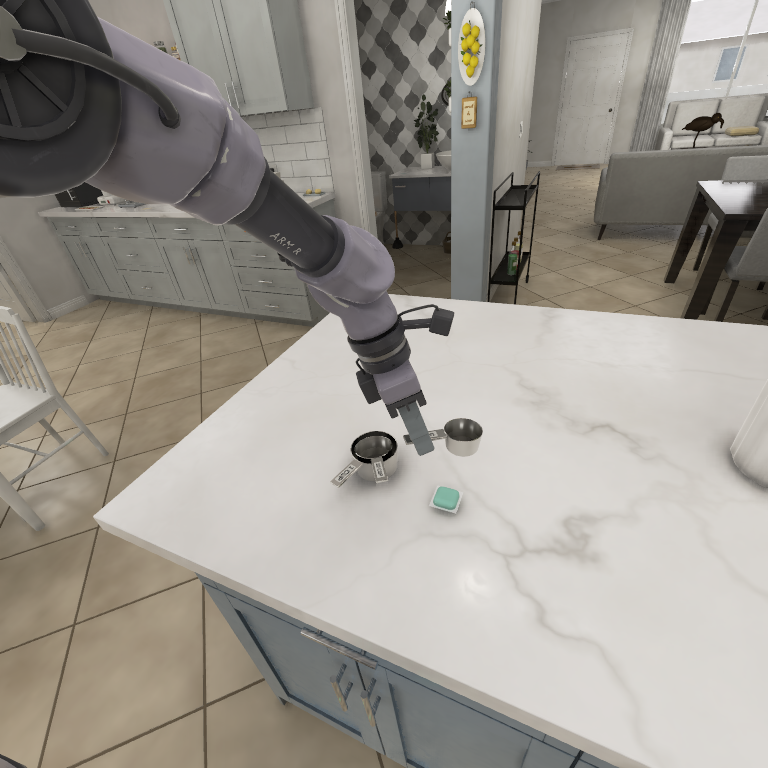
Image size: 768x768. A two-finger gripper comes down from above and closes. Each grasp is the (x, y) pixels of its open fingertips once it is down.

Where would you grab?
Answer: [[426, 498], [465, 508]]

